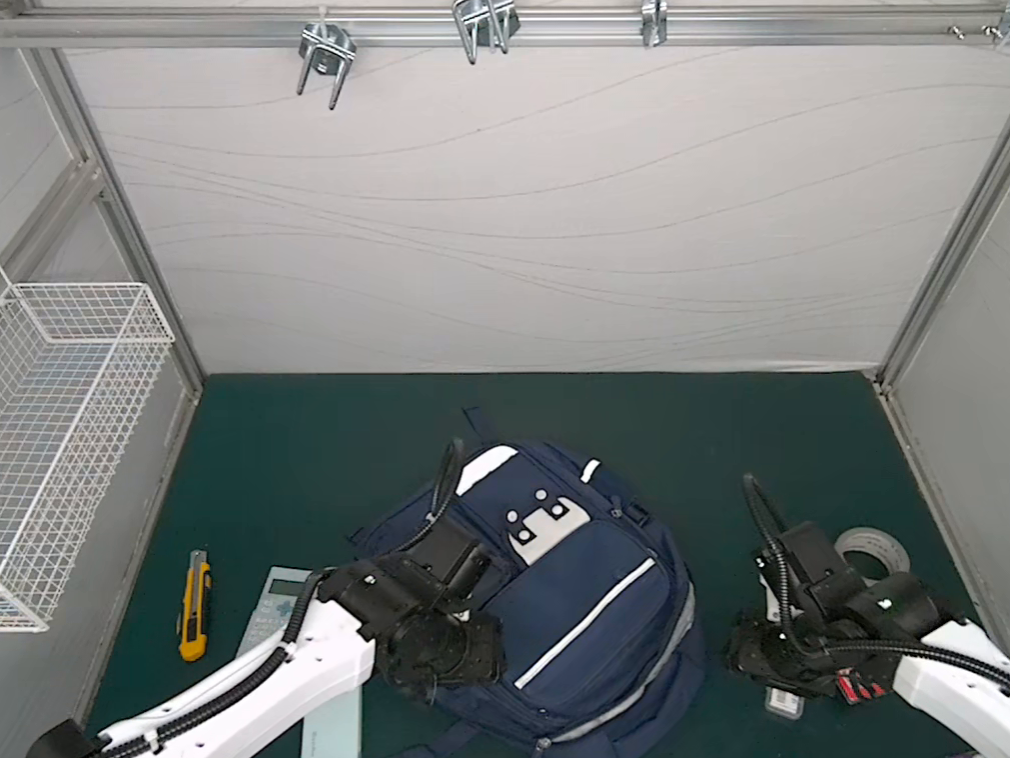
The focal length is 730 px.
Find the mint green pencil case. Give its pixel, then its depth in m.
(333, 734), 0.839 m
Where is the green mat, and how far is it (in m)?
(238, 433), 1.202 m
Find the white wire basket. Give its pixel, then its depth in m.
(41, 390), 0.780 m
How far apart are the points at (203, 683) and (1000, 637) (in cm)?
101.7
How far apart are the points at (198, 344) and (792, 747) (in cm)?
106.8
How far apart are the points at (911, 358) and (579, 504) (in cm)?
65.7
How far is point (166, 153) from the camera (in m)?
0.96
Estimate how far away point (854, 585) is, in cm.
62.6
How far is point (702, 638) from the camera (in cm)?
89.7
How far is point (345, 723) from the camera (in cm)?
84.9
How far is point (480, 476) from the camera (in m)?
1.02
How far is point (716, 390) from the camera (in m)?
1.24
